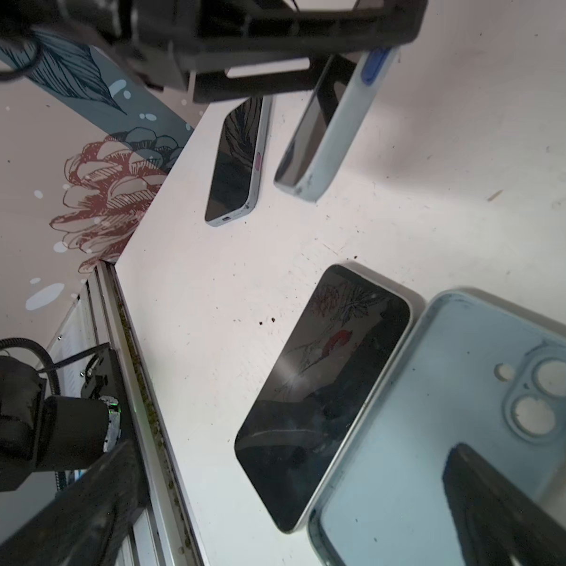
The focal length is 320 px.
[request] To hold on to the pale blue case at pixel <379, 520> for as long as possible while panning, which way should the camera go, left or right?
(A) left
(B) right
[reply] B
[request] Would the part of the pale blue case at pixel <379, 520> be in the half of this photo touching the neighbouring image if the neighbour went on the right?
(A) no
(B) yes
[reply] B
